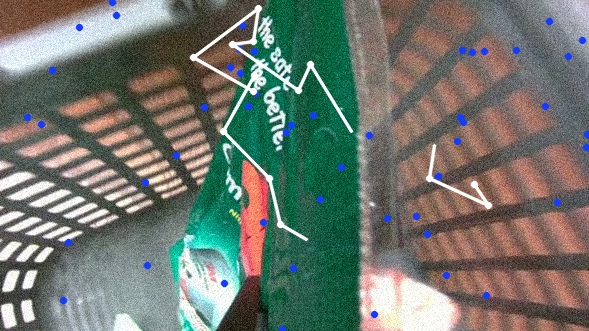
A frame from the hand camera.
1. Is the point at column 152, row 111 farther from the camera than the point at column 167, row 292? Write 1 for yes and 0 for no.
0
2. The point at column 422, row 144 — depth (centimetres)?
29.8 centimeters
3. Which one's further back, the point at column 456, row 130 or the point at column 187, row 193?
the point at column 187, row 193
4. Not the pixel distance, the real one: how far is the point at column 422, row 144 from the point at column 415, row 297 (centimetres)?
14.1 centimeters
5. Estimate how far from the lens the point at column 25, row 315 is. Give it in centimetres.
30.9 centimeters
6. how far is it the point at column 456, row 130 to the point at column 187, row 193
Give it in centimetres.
24.8 centimeters
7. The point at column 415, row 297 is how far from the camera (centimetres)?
33.4 centimeters
